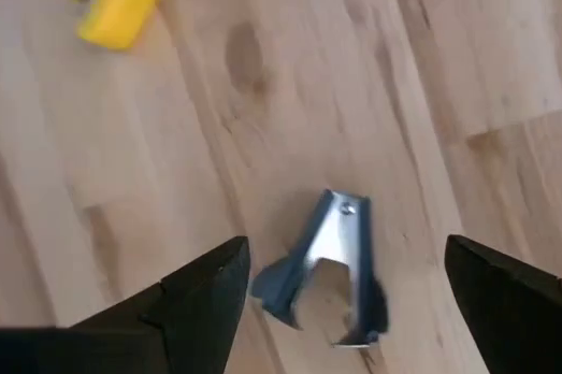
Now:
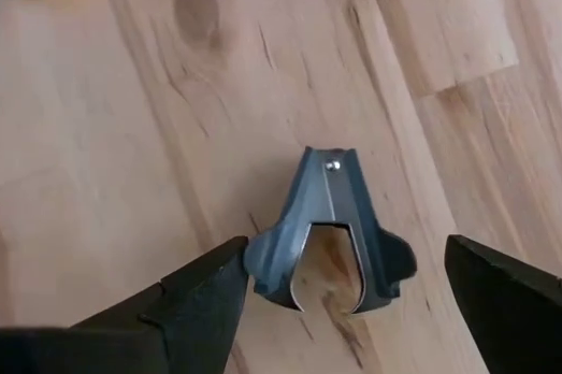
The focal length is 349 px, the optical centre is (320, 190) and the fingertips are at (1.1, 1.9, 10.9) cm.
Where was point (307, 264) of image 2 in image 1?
[330, 289]
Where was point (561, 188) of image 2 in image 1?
out of view
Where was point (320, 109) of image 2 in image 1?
[349, 150]
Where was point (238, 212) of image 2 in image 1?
[274, 237]
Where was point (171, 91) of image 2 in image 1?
[223, 131]
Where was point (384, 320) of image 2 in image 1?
[397, 347]
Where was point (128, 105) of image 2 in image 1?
[191, 142]
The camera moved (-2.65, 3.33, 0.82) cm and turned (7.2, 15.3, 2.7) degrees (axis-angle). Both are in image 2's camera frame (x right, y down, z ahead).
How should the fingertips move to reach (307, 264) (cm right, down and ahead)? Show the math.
In image 1: (330, 289)
Lens distortion: small
Without the rotation = (330, 289) rotated by (-7.2, -15.3, -2.7) degrees = (240, 344)
Parallax in y = 344 − 264 = 80 px
Pixels from centre = 344 − 190 = 154 px
Depth = (focal length × move down − pixels from centre × move ahead) / parallax = (349 × 3.33 − 154 × 0.82) / 80 = (1162.17 − 126.28) / 80 = 1035.89 / 80 = 12.9 cm
Right of the camera = (x − centre x) × depth / focal length = (307 − 320) × 12.9 / 349 = -0.5 cm
Down from the camera = (y − centre y) × depth / focal length = (264 − 190) × 12.9 / 349 = 2.7 cm
From the fingertips = (right, down, depth) − fingertips = (-0.5, 2.7, 12.9) − (1.1, 1.9, 10.9) = (-1.6, 0.8, 2.0) cm
Would the fingertips close on that exact spot? no
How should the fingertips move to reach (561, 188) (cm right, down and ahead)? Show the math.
In image 1: out of view, so can't triangulate
Estimated depth ≈ 13.1 cm
Right of the camera ≈ 9.2 cm
Down from the camera ≈ -0.1 cm
From the fingertips = (right, down, depth) − fingertips = (9.2, -0.1, 13.1) − (1.1, 1.9, 10.9) = (8.1, -2.0, 2.2) cm
Would the fingertips close on that exact spot? no
